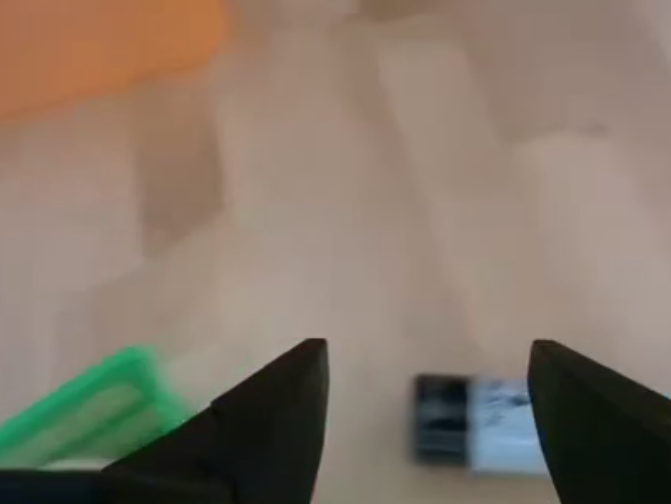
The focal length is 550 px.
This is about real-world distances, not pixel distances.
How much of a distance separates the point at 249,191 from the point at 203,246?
36 millimetres

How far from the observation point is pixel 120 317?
0.272 metres

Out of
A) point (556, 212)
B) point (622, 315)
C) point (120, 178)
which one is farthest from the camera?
point (120, 178)

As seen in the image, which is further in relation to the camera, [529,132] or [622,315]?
[529,132]

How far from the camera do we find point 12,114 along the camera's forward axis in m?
0.335

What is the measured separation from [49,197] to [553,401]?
298 millimetres

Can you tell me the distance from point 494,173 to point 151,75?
20.5cm

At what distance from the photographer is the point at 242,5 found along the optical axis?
34.3 centimetres

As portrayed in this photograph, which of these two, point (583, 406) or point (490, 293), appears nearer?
point (583, 406)

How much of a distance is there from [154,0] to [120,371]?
248mm

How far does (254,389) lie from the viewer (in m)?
0.081

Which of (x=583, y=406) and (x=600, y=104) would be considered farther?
(x=600, y=104)

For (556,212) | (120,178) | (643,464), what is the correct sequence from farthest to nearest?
(120,178), (556,212), (643,464)

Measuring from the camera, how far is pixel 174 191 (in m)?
0.296

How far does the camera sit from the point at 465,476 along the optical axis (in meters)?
0.213

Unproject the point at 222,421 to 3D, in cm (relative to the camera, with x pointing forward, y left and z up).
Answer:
(7.1, 1.4, -2.2)

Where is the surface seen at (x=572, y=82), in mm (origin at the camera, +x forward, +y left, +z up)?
(278, -123, 88)

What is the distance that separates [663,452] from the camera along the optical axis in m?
0.060

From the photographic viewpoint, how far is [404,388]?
0.232 metres

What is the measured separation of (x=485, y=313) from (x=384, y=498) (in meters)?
0.089

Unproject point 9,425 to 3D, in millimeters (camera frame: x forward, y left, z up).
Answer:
(201, 116, -62)

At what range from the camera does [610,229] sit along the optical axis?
9.55 inches

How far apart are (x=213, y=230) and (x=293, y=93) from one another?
0.090 metres
